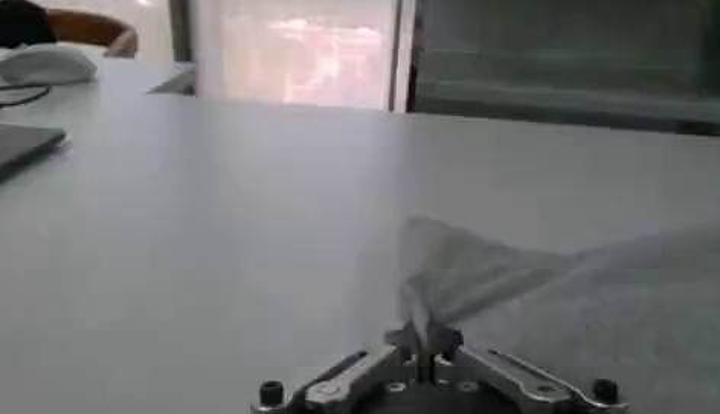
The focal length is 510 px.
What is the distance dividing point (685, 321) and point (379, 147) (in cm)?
30.3

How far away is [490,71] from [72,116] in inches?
39.54

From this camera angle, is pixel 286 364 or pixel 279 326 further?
pixel 279 326

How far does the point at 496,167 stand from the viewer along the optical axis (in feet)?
1.479

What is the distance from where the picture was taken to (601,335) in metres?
0.221

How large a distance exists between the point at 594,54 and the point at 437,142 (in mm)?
1192

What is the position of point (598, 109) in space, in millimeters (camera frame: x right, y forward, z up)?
(544, 1113, 222)

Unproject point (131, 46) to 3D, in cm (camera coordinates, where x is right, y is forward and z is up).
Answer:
(-60.4, 137.9, 42.5)

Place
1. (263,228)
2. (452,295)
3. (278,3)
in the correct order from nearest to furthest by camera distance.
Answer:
(452,295)
(263,228)
(278,3)

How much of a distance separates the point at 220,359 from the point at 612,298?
0.190m

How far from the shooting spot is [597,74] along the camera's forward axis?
1.353 meters

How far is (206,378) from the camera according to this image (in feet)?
0.667

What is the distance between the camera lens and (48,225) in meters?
0.307

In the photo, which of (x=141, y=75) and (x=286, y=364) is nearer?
(x=286, y=364)

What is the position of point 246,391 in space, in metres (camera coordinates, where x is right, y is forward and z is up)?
(-0.044, 0.197, -0.072)

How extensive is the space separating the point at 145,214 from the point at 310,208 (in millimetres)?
104

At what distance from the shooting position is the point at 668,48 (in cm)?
143.3

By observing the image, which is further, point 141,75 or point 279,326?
point 141,75

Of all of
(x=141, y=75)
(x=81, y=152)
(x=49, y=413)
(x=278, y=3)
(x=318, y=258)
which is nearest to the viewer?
(x=49, y=413)

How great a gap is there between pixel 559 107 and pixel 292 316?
1.031 meters

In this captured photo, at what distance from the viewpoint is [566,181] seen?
43.0 cm

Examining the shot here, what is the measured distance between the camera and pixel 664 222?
36.5cm

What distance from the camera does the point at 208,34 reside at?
168.9 centimetres
